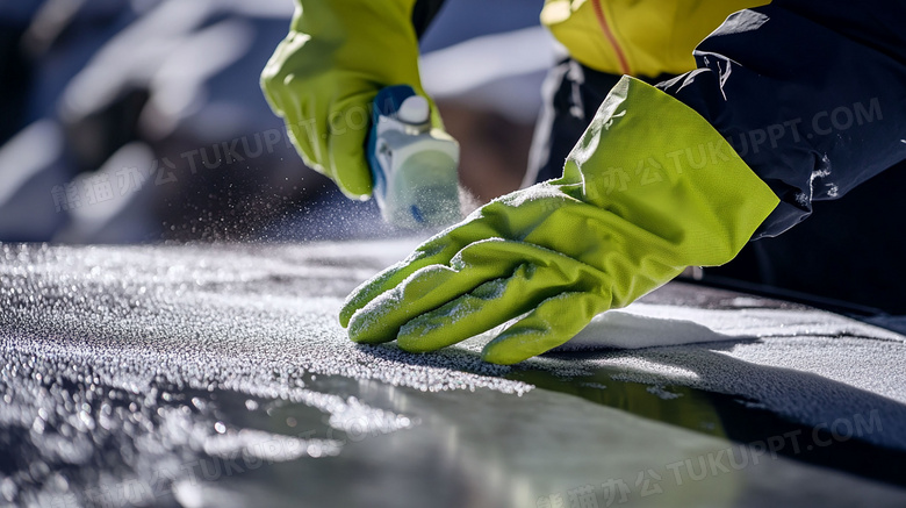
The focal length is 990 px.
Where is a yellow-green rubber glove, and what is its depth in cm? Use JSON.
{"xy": [574, 237], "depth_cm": 64.0}
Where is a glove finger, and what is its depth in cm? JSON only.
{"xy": [479, 310], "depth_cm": 62.3}
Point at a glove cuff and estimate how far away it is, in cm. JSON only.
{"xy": [669, 177], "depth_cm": 63.0}
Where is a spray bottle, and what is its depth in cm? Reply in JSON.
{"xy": [411, 162], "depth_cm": 83.7}
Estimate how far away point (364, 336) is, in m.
0.66
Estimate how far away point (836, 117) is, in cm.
64.0
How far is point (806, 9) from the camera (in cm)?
66.6
